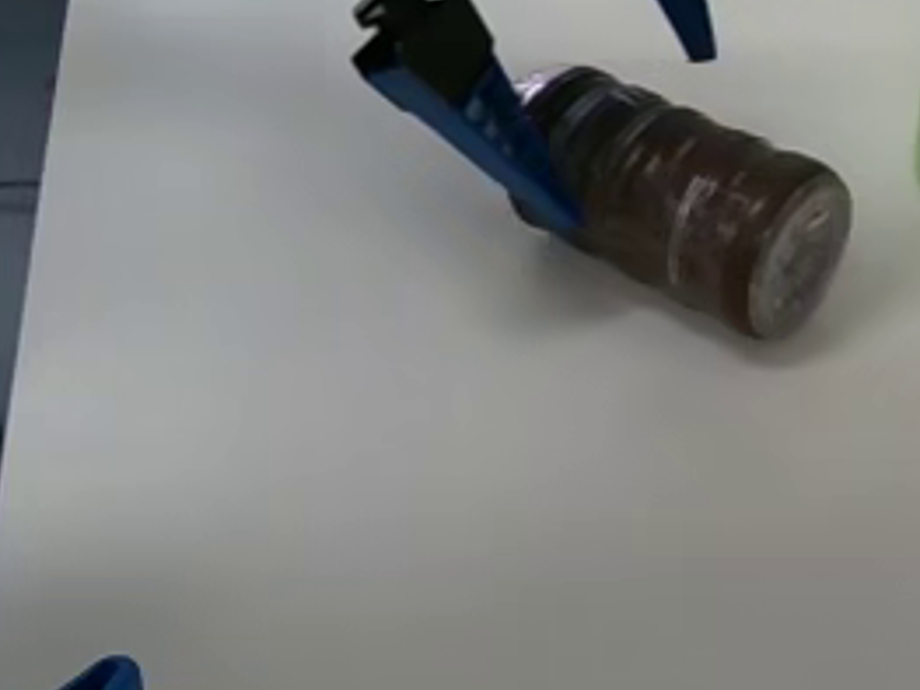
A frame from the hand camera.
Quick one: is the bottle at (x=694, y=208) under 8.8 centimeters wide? Yes
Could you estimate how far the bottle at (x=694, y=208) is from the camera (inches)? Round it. Roughly 18 inches
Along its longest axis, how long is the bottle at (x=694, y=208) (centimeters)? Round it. Roughly 11 centimeters
